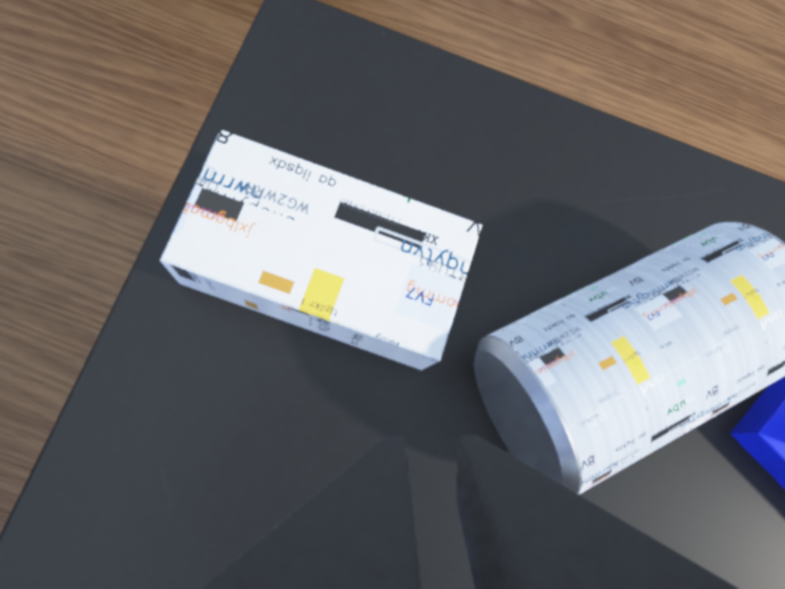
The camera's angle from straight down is 15 degrees.
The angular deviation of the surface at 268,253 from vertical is 90 degrees.
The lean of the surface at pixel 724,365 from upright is 67 degrees.
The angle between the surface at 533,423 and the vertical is 0 degrees.
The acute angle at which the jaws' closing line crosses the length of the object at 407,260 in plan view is 19 degrees.
